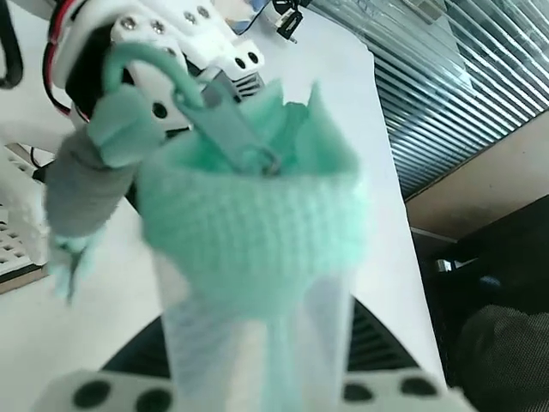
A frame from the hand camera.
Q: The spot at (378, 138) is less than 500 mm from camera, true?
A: no
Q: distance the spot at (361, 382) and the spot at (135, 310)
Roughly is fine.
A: 293 mm
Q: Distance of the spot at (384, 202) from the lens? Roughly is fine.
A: 593 mm
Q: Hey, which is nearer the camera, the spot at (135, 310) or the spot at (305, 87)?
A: the spot at (135, 310)
